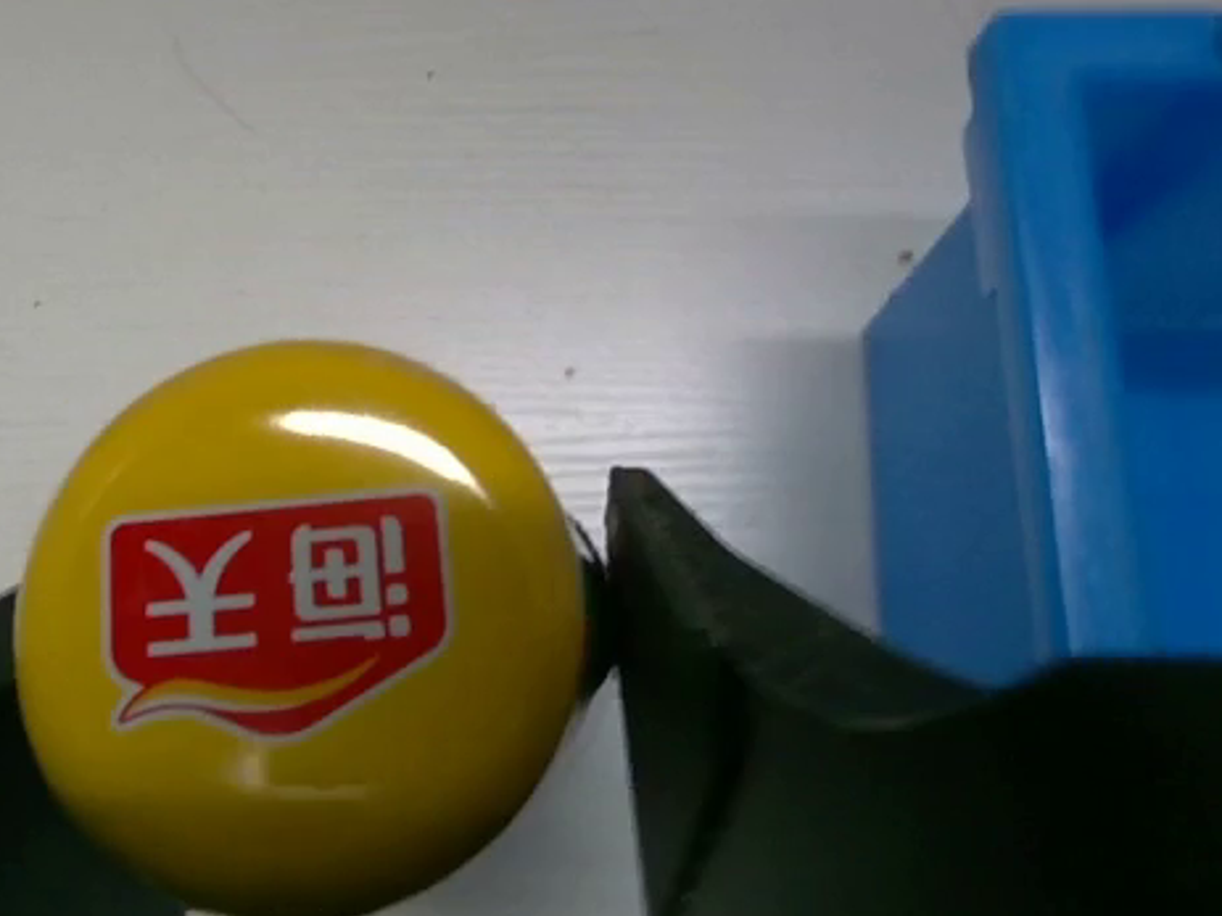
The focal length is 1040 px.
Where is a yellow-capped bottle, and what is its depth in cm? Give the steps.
Pixel: (299, 611)
Edge pixels: (127, 863), (474, 400)
Size in pixels = √((474 - 127)² + (863 - 400)²) = 579 px
Actual size ≈ 4.0 cm
Depth = focal length × actual size / size in pixels = 1040 × 4.0 / 579 = 7.2 cm
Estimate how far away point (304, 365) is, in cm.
7.8
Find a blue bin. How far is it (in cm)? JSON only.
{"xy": [1104, 360], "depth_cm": 13.7}
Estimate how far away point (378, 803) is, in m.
0.067
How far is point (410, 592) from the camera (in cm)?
7.1
